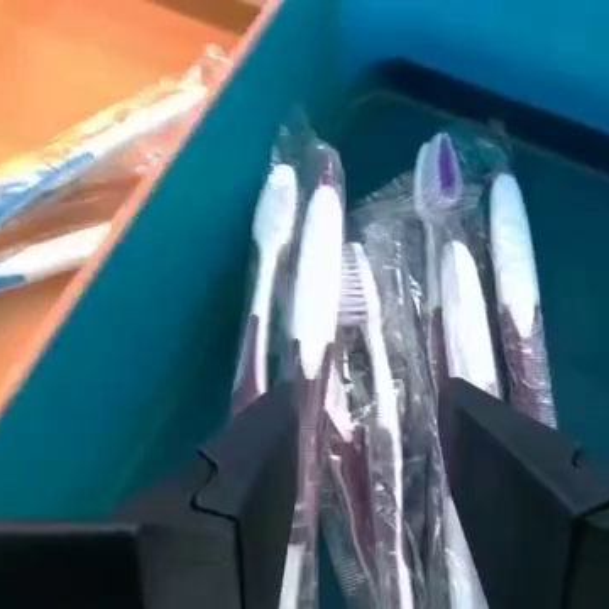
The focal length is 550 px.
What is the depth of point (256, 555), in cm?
6.6
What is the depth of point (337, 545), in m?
0.16
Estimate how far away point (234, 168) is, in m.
0.17
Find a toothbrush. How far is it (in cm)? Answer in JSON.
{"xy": [511, 237], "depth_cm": 18.3}
